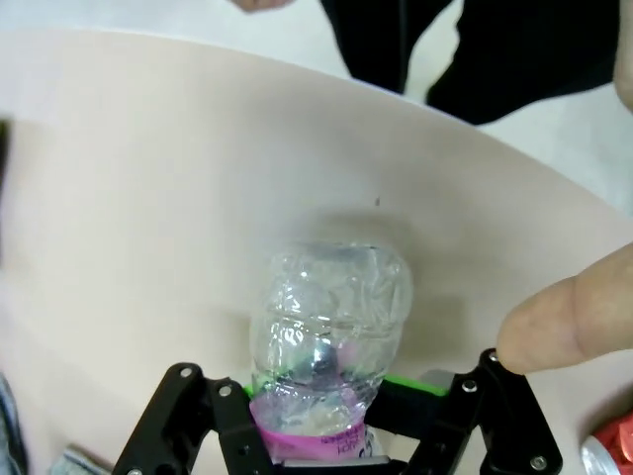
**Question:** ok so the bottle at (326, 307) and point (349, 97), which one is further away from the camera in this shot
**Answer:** point (349, 97)

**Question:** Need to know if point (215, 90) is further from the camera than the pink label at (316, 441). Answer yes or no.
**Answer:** yes

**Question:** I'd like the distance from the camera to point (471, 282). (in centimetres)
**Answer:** 15cm

